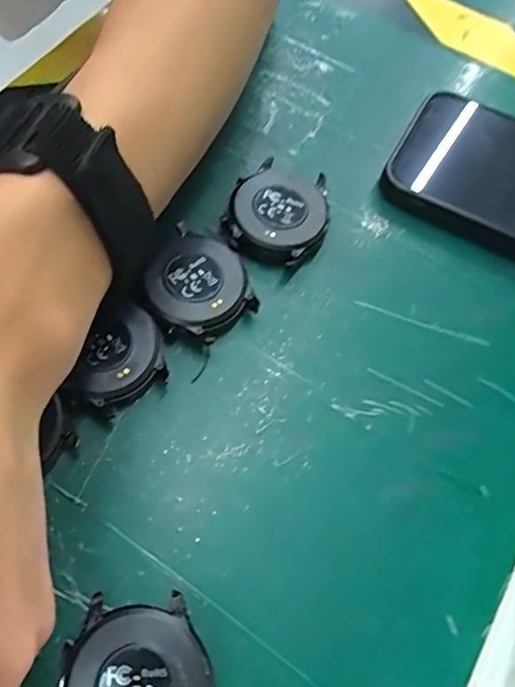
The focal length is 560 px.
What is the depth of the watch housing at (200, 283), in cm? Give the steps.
Edge pixels: (163, 238), (232, 326)
Real size ≈ 4.6 cm
Apparent size = sqrt((232 - 163)^2 + (326 - 238)^2) = 112 px
Distance = focal length * real size / apparent size = 560 * 4.6 / 112 = 23.0 cm
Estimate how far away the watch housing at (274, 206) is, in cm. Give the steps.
Edge pixels: (229, 196), (328, 228)
Real size ≈ 4.6 cm
Apparent size = sqrt((328 - 229)^2 + (228 - 196)^2) = 104 px
Distance = focal length * real size / apparent size = 560 * 4.6 / 104 = 24.8 cm
